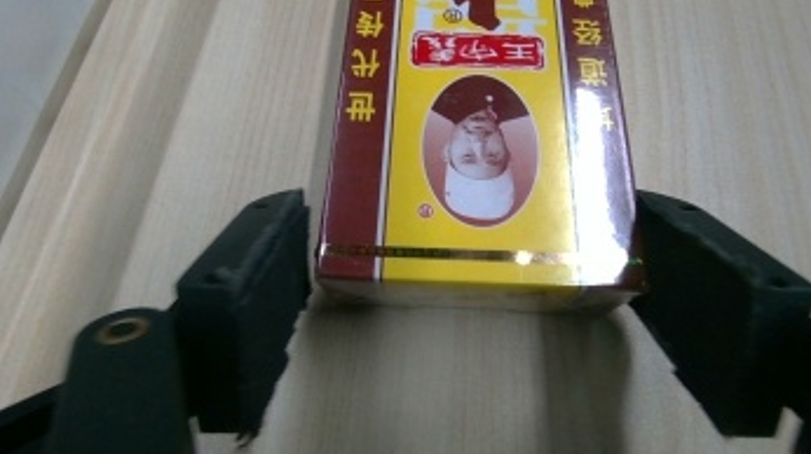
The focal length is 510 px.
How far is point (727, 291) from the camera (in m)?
0.067
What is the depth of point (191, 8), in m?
0.146
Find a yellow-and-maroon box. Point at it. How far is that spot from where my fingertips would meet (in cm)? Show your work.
Where the fingertips would meet: at (465, 225), depth ~ 11.4 cm
Yellow-and-maroon box: at (479, 216), depth ~ 9.4 cm
Ahead = object depth - fingertip depth = 9.4 - 11.4 = -2.0 cm
Right of the fingertips ~ 0.1 cm
Down from the fingertips ~ -0.3 cm
Straight-line distance = sqrt(ahead**2 + right**2 + down**2) = sqrt((-2.0)**2 + 0.1**2 + (-0.3)**2) = 2.0 cm
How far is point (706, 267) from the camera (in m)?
0.071
